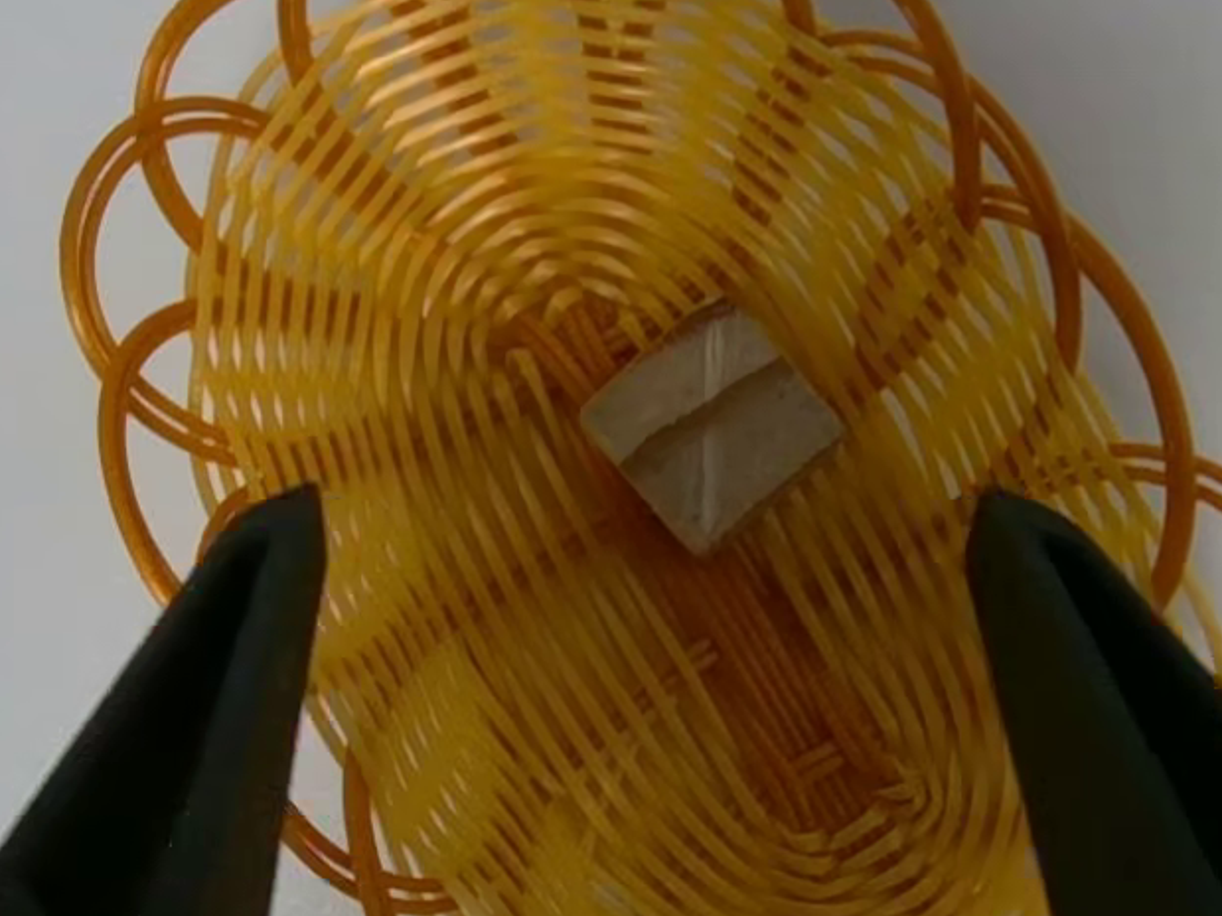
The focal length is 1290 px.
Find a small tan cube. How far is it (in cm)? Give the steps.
Pixel: (715, 429)
Edge pixels: (635, 487), (785, 362)
Size in pixels = sqrt((785 - 635)^2 + (487 - 362)^2) = 195 px
Actual size: about 2.7 cm
Depth = focal length * actual size / size in pixels = 1290 * 2.7 / 195 = 17.9 cm
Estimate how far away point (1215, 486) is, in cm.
20.7
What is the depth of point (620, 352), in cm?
19.1
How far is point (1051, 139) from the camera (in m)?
0.22
